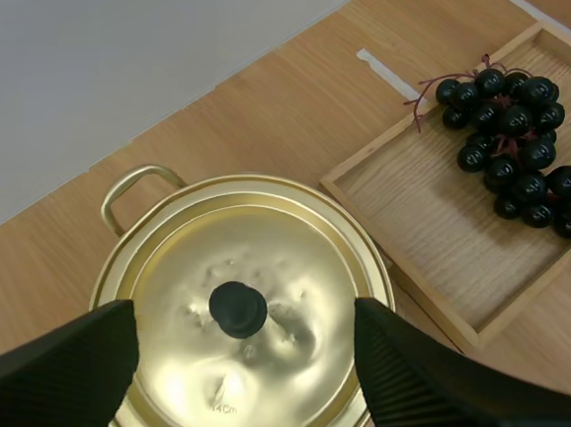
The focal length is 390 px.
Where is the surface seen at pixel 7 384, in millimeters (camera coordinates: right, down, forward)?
(-48, 29, 65)

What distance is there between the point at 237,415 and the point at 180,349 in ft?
0.149

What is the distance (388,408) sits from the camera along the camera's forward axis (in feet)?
0.282

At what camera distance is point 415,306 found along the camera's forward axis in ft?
0.910

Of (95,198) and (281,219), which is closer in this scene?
(281,219)

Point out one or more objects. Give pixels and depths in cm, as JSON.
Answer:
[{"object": "black knob", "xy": [237, 310], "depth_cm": 18.5}]

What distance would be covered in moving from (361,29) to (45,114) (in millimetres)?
290

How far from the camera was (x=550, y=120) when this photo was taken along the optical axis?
0.265 metres

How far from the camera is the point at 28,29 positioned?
0.736ft

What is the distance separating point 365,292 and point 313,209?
0.188 feet

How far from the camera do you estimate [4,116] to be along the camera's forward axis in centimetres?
25.4

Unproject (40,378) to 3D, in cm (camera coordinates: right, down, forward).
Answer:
(-4.7, 3.2, 7.3)

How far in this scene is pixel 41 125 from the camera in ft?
0.905

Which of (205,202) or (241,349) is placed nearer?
(241,349)

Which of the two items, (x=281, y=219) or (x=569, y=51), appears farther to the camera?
(x=569, y=51)

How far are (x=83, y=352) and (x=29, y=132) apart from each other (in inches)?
9.74

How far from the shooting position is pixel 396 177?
0.307m

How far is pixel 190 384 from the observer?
0.200 meters
